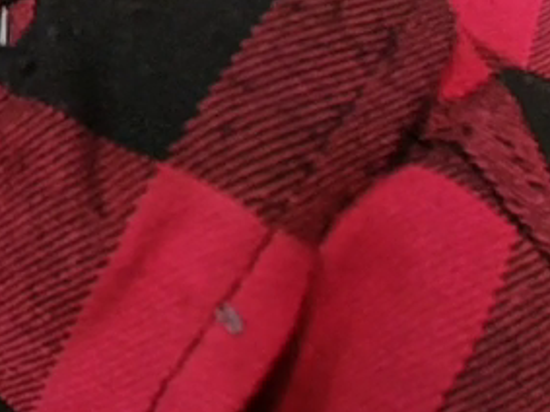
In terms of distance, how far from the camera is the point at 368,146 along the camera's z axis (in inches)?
2.42

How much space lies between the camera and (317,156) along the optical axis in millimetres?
60

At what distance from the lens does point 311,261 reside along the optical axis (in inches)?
2.39

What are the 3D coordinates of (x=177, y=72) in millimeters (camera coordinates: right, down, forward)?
(-9, -12, 61)

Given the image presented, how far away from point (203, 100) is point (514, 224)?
1.20 inches

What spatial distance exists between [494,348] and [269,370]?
0.020 m

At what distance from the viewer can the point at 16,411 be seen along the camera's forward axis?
0.063 m

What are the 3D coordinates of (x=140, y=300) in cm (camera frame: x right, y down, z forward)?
(-1.2, 0.8, 5.8)

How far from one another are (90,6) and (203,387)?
0.039 meters

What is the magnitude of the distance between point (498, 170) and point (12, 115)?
0.047 m

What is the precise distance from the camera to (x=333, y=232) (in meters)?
0.062

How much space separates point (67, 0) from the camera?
0.217ft

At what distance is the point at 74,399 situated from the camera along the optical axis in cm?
6.0

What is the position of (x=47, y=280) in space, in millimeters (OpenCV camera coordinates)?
(-22, 7, 61)

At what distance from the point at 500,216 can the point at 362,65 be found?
0.019 m

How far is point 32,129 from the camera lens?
6.2 centimetres

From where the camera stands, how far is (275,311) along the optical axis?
0.189 ft

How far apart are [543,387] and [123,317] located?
0.038 meters
